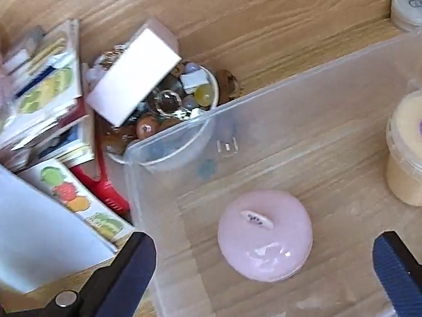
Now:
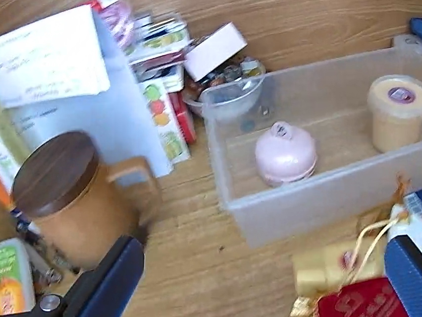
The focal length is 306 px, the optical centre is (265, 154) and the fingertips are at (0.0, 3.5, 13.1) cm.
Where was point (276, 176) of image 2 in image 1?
[258, 279]
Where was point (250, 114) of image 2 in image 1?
[206, 152]
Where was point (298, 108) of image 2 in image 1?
[275, 136]
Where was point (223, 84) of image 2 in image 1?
[156, 133]
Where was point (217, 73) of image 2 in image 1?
[147, 103]
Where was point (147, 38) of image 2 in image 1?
[26, 89]
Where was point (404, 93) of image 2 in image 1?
out of view
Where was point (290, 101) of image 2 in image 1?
[262, 128]
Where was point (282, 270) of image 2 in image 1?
out of view
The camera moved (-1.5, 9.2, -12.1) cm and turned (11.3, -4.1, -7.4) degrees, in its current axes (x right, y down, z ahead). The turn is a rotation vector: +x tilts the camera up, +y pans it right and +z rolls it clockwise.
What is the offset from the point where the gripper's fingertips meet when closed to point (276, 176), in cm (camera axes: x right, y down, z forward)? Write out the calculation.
In image 1: (258, 279)
Lens distortion: small
Without the rotation = (258, 279) rotated by (-11.3, 4.1, 7.4) degrees = (258, 356)
Disparity in y = 356 - 176 = 180 px
Pixels from centre = 356 - 154 = 202 px
Depth = (focal length · move down - pixels from centre · move ahead) / disparity = (306 · 9.2 - 202 · (-12.1)) / 180 = (2815.2 - (-2444.2)) / 180 = 5259.4 / 180 = 29.2 cm
Right of the camera = (x - centre x) · depth / focal length = (276 - 265) · 29.2 / 306 = 1.0 cm
Down from the camera = (y - centre y) · depth / focal length = (176 - 154) · 29.2 / 306 = 2.1 cm
From the fingertips = (right, down, depth) - fingertips = (1.0, 2.1, 29.2) - (0.0, 3.5, 13.1) = (1.0, -1.4, 16.1) cm
Is that point where the fingertips would close? no
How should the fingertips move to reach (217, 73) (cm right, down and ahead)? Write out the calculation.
In image 1: (147, 103)
Lens distortion: small
Without the rotation = (147, 103) rotated by (-11.3, 4.1, 7.4) degrees = (177, 151)
Disparity in y = 151 - 73 = 78 px
Pixels from centre = 151 - 154 = -3 px
Depth = (focal length · move down - pixels from centre · move ahead) / disparity = (306 · 9.2 - (-3) · (-12.1)) / 78 = (2815.2 - 36.3) / 78 = 2778.9 / 78 = 35.6 cm
Right of the camera ≈ -5.9 cm
Down from the camera ≈ -9.8 cm
From the fingertips = (right, down, depth) - fingertips = (-5.9, -9.8, 35.6) - (0.0, 3.5, 13.1) = (-5.9, -13.3, 22.5) cm
Is that point where the fingertips would close? no
